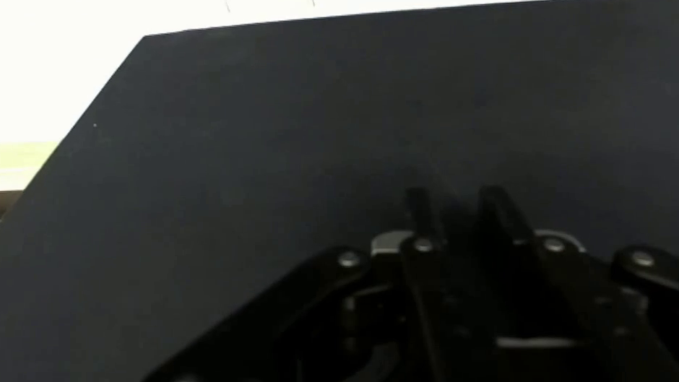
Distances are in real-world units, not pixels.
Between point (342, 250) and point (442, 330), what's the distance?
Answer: The distance is about 3.7 cm.
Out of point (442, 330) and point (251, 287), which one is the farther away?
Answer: Point (251, 287) sits farther back.
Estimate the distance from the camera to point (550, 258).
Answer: It's 12.1 cm away.
